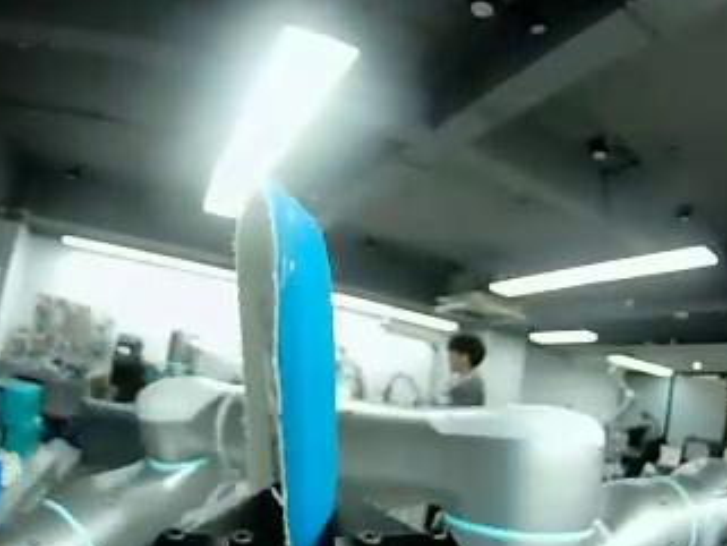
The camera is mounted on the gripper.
I'd like to know the distance between pixel <388, 87> and pixel <417, 338>. (Unit: centimetres) Number only. Answer: 326
Let me know the depth of pixel <517, 325>. (Unit: centimetres) Number only. Answer: 574
Out of pixel <186, 123> and pixel <633, 356>, which is closer in? Answer: pixel <186, 123>
Which one's nearer, pixel <125, 356> or pixel <417, 338>? Answer: pixel <125, 356>
Looking at this photo, is pixel <429, 279> or pixel <388, 87> farther from where the picture was taken? Answer: pixel <429, 279>
What is the Euclidean distance between pixel <633, 356> and pixel <186, 123>? (Unit: centimetres) Number only. Answer: 598
